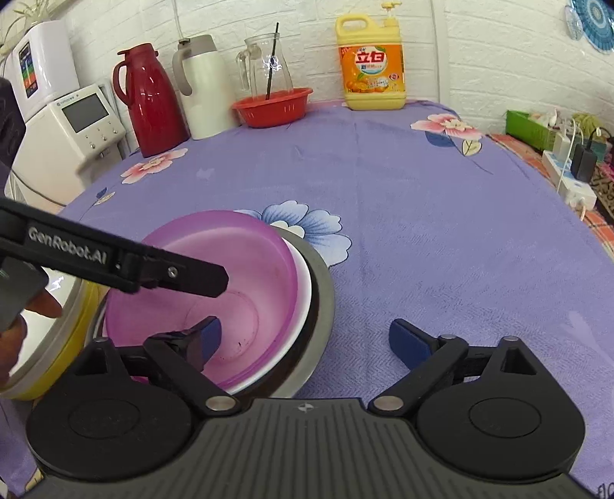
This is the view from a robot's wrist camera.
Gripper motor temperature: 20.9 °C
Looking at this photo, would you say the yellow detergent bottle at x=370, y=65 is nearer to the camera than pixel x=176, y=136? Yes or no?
Yes.
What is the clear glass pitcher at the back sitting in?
The glass pitcher is sitting in a shallow red plastic basin.
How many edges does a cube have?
Twelve edges
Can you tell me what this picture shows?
A robot gripper is in front of some stacked bowls on a table with a purple flowered cloth, with jugs, a yellow bottle and other items along a white brick wall behind.
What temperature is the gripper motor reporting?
The gripper motor is reporting 20.9 °C.
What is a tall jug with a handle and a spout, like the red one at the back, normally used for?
Holding and pouring drinks
